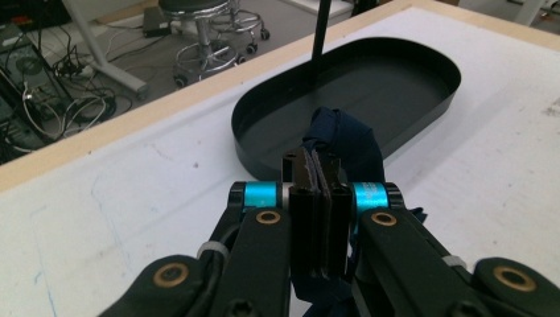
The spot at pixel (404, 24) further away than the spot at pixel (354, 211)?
yes
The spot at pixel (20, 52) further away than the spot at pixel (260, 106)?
yes
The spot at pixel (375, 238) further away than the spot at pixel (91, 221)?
no
